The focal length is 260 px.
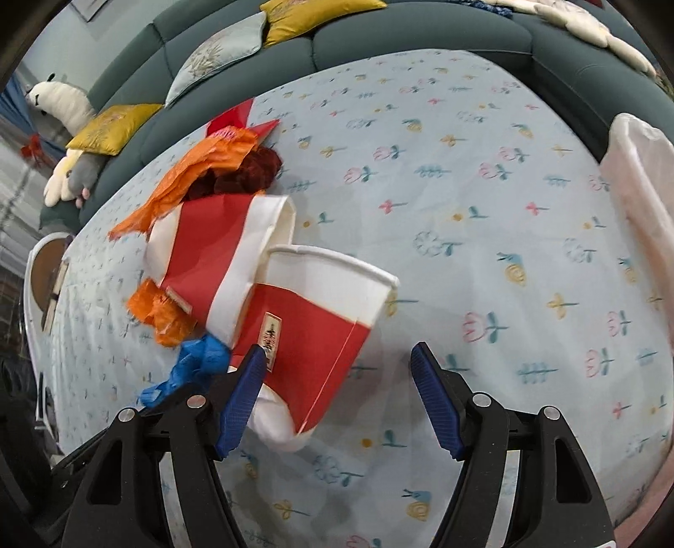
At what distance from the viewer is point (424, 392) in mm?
97

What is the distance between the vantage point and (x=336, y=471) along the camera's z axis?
11.1 cm

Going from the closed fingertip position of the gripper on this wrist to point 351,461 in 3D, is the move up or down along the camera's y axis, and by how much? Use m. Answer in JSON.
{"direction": "down", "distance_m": 0.054}

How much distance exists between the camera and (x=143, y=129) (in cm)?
75.8

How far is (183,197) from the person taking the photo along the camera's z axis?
0.453ft

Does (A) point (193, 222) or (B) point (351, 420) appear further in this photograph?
(A) point (193, 222)

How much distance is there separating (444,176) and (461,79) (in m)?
0.17

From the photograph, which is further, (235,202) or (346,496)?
(235,202)

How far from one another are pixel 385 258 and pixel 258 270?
7.1 cm

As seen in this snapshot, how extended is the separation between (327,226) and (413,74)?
226 millimetres

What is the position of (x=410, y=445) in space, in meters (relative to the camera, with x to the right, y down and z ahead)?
(0.035, 0.079, 0.107)

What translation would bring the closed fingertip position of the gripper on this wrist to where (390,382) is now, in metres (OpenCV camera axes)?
(0.025, 0.012, -0.007)

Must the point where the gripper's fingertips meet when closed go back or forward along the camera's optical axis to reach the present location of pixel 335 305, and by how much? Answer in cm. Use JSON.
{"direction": "back", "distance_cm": 3.0}

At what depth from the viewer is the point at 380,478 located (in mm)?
104

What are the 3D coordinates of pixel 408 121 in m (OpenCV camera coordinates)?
(0.060, -0.138, 0.186)

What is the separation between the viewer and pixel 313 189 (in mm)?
186

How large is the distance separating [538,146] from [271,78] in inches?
28.11

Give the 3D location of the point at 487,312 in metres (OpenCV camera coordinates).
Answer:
(0.076, 0.015, 0.119)

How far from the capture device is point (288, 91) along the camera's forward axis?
28.1cm

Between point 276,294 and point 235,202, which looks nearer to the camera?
point 276,294

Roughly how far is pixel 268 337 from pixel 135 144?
116.3 centimetres

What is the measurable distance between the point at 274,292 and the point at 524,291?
0.13 m

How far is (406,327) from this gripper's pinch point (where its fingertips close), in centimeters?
3.7

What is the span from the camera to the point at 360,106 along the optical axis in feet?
0.70

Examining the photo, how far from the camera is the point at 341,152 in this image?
0.636 feet
